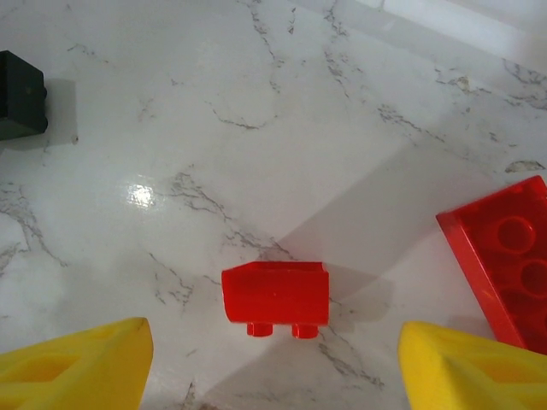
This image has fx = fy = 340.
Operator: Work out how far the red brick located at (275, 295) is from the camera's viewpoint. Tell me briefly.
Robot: Along the camera's viewing axis, the red brick located at (275, 295) is 0.099 meters out.
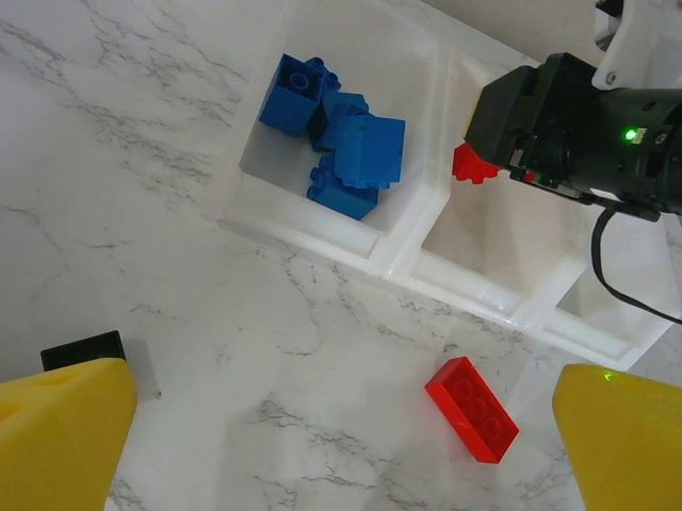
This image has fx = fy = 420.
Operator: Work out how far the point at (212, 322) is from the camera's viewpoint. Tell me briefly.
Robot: Along the camera's viewing axis, the point at (212, 322) is 0.244 meters out.
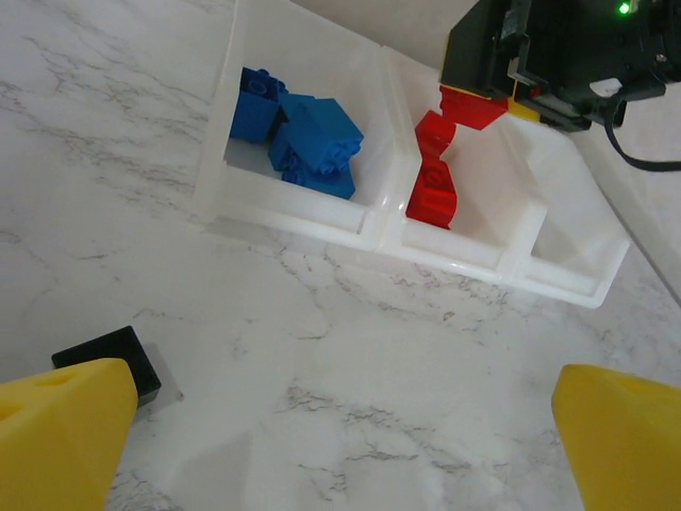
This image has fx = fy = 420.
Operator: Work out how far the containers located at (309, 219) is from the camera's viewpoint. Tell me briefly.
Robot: Along the camera's viewing axis, the containers located at (309, 219) is 0.260 meters out.
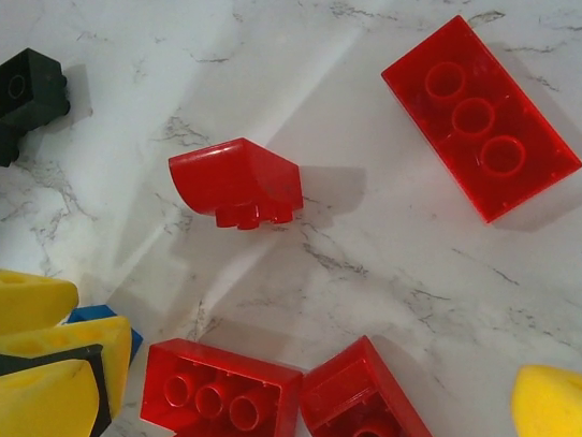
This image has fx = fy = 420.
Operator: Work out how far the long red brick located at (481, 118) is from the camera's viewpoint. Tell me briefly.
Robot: Along the camera's viewing axis, the long red brick located at (481, 118) is 0.137 meters out.
